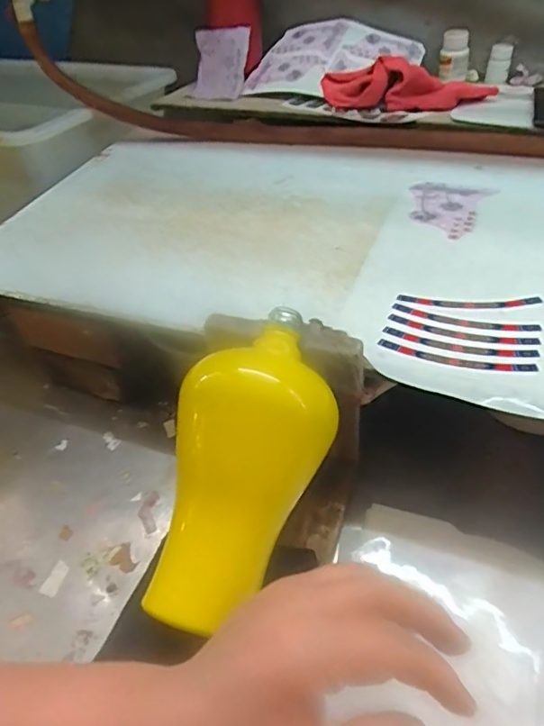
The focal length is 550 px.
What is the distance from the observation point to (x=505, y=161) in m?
0.623

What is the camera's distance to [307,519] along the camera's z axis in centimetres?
44.4

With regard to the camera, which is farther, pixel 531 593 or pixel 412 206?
pixel 412 206

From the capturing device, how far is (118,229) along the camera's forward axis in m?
0.578

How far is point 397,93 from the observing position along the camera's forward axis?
0.705 meters

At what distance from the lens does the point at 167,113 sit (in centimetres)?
81.8

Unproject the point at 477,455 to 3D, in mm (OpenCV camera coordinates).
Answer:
(182, 82, 486)

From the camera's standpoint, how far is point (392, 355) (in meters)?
0.416

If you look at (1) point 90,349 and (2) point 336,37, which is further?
(2) point 336,37

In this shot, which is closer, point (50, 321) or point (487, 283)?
point (487, 283)

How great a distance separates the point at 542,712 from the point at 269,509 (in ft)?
0.714

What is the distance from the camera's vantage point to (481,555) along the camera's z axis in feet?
1.412

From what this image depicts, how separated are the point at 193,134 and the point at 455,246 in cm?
41.5

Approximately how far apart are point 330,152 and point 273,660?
609 millimetres

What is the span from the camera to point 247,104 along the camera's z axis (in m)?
0.780

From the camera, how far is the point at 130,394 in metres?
0.562

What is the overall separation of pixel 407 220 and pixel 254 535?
0.356 metres

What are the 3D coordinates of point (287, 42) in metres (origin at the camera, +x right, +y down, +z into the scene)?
(0.024, -0.489, 0.840)

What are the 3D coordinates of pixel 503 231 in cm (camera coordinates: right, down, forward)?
(21.8, -12.3, 51.8)

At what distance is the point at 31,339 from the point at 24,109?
0.485 meters

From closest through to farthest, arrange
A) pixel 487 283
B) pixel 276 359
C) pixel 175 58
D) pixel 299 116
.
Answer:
pixel 276 359 < pixel 487 283 < pixel 299 116 < pixel 175 58

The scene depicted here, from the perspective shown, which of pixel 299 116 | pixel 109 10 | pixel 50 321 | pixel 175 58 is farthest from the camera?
pixel 175 58

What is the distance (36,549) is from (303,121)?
606 mm
